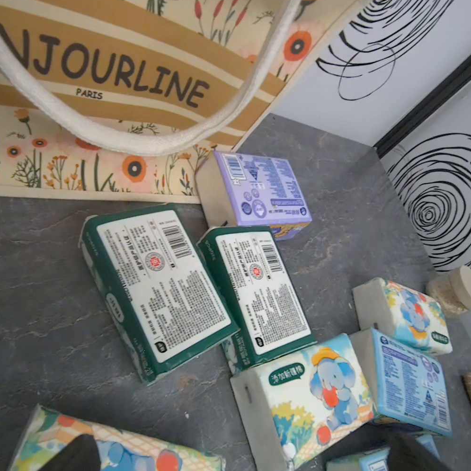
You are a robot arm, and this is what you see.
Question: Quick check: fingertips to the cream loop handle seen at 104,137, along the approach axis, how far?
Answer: 18.4 centimetres

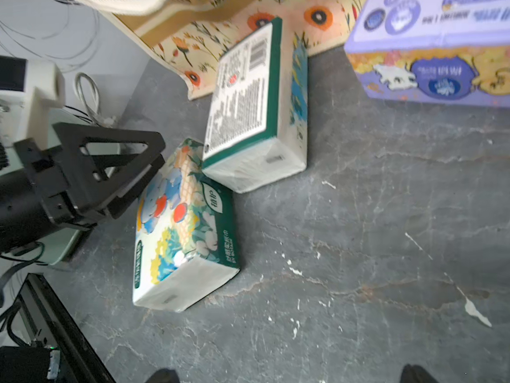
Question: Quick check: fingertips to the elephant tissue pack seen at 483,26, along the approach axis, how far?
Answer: 11.7 centimetres

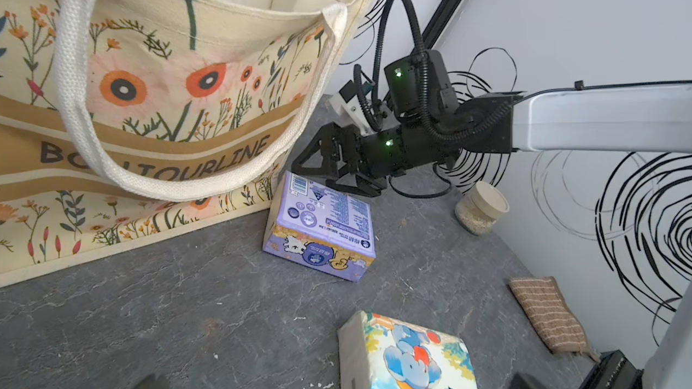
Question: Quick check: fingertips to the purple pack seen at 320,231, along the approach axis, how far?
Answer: 31.5 centimetres

